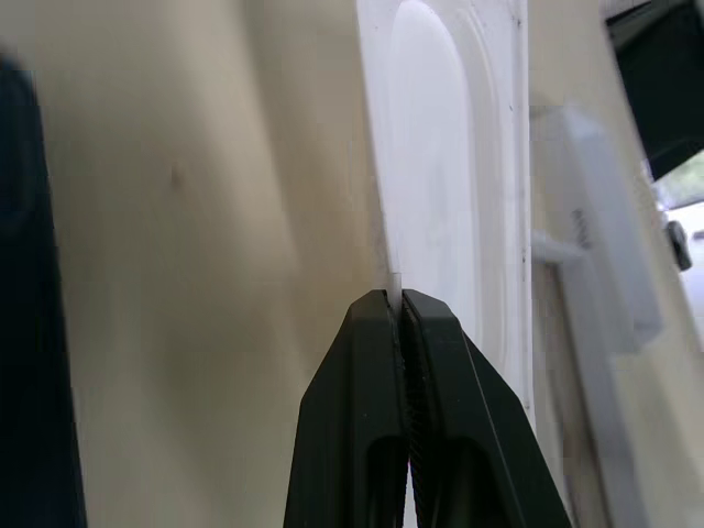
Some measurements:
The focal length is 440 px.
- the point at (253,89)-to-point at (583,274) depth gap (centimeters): 14.3
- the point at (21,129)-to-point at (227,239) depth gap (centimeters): 3.1
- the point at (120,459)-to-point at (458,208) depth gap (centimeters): 6.6
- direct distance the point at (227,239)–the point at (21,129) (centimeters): 5.4
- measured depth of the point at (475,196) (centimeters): 16.7
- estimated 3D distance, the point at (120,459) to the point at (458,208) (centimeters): 12.8
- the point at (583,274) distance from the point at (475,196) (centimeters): 16.8
